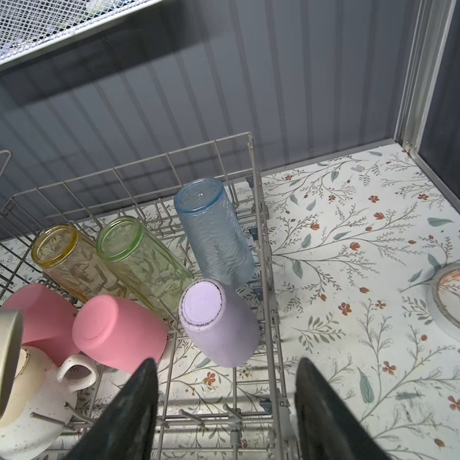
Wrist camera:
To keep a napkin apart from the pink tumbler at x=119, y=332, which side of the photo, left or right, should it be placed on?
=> Right
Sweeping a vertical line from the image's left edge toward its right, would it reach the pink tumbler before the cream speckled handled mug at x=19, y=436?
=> No
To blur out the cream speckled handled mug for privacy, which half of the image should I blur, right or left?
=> Left
